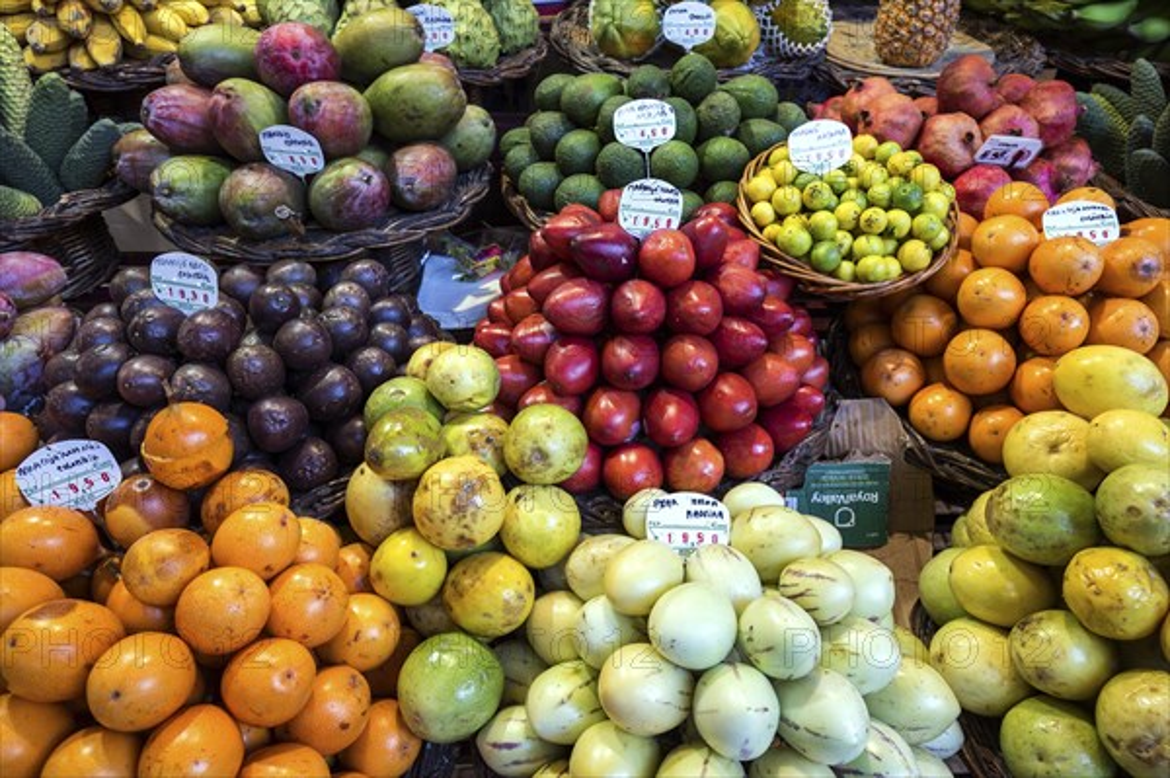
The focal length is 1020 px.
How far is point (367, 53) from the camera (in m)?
1.221
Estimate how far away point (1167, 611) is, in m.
0.779
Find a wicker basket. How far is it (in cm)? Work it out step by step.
Position in the image: (330, 240)
Edges: (170, 240), (486, 194)
Size in pixels = sqrt((486 - 170)^2 + (240 - 194)^2) = 319 px
Physical size: about 36.3 cm
Distance from the camera = focal length * physical size / size in pixels = 1020 * 36.3 / 319 = 116.1 cm
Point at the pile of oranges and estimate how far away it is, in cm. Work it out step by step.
Position in the image: (1013, 318)
Edges: (864, 389), (1169, 244)
Size in pixels = sqrt((1169 - 864)^2 + (389 - 244)^2) = 338 px
Physical size: about 34.4 cm
Distance from the camera = focal length * physical size / size in pixels = 1020 * 34.4 / 338 = 103.8 cm
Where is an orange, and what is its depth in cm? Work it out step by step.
Position in the image: (141, 681)
Edges: (90, 712), (190, 650)
Size in pixels = sqrt((190 - 90)^2 + (712 - 650)^2) = 118 px
Physical size: about 8.3 cm
Distance from the camera = focal length * physical size / size in pixels = 1020 * 8.3 / 118 = 71.7 cm
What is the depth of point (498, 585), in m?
0.837
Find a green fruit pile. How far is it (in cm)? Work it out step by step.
Position in the image: (683, 160)
Edges: (504, 153), (804, 114)
Size in pixels = sqrt((804 - 504)^2 + (153 - 114)^2) = 303 px
Physical size: about 37.3 cm
Distance from the camera = focal length * physical size / size in pixels = 1020 * 37.3 / 303 = 125.6 cm
